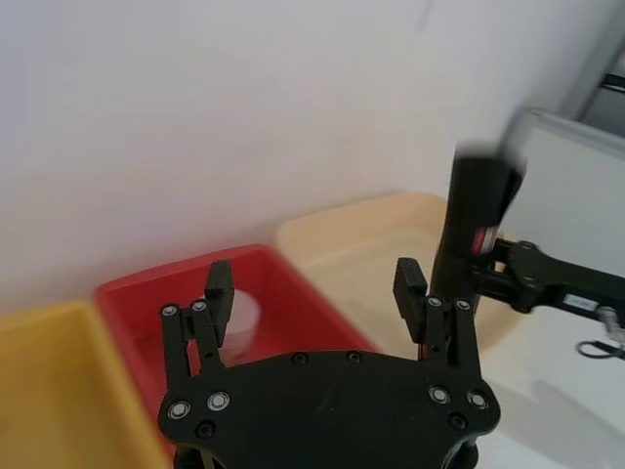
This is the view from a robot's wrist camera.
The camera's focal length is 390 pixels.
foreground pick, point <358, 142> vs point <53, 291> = Point <53, 291>.
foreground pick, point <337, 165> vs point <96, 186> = Point <96, 186>.
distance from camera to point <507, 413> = 39.6 centimetres.
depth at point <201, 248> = 44.6 centimetres.
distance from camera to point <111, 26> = 27.3 centimetres.
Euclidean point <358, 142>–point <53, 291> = 39.0 centimetres.
